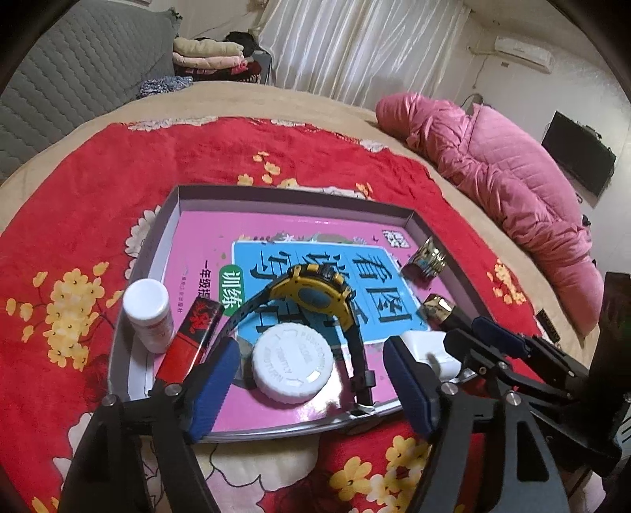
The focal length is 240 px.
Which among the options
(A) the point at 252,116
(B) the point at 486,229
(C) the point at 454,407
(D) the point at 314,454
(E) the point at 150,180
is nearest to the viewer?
(C) the point at 454,407

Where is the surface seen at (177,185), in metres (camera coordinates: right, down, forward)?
(-0.141, -0.094, 0.211)

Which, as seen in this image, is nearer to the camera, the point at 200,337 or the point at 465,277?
the point at 200,337

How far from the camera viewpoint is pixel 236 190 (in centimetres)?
23.7

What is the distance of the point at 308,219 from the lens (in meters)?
0.27

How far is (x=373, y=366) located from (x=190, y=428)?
0.14 m

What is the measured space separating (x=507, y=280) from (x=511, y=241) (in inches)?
13.63

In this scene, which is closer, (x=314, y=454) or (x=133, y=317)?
(x=133, y=317)

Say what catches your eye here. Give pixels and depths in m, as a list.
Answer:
- grey tray (276, 195): 0.255 m
- white cap (291, 366): 0.134 m

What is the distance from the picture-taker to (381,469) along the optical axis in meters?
0.12

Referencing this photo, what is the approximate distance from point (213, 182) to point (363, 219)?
193 mm

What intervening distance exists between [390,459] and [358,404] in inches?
2.18

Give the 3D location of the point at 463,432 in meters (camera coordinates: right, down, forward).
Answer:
(0.045, 0.046, 0.051)

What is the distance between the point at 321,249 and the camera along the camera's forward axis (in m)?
0.24

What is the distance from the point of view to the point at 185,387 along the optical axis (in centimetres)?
7.3

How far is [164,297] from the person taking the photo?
0.11 m

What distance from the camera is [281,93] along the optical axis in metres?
1.01

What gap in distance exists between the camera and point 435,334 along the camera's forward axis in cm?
17.6
